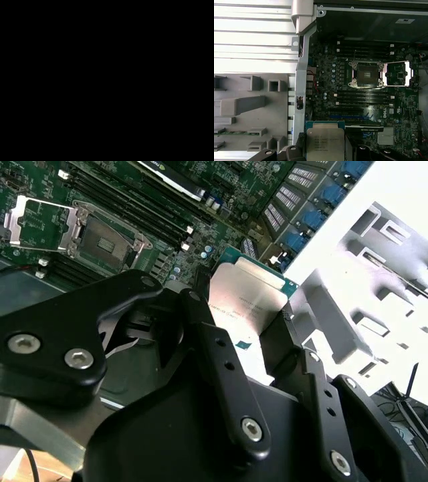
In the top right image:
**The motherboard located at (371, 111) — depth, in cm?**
About 35.0 cm from the camera.

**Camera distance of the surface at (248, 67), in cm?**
37.1 cm, roughly.

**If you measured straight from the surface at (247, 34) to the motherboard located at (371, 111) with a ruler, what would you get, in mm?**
It comes to 409 mm.

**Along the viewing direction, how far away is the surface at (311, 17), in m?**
It's 0.211 m away.

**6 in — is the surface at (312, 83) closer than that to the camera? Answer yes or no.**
no

